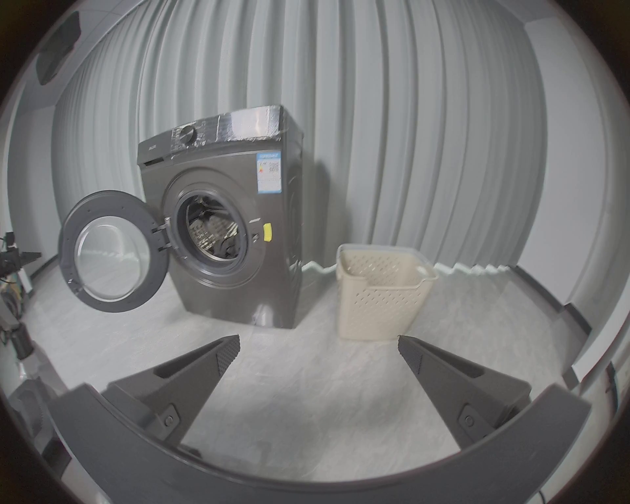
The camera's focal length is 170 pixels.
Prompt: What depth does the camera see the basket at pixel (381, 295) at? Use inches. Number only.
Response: 22.6

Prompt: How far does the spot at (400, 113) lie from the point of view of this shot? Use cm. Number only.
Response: 73.2

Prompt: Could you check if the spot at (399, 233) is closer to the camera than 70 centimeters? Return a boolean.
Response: false

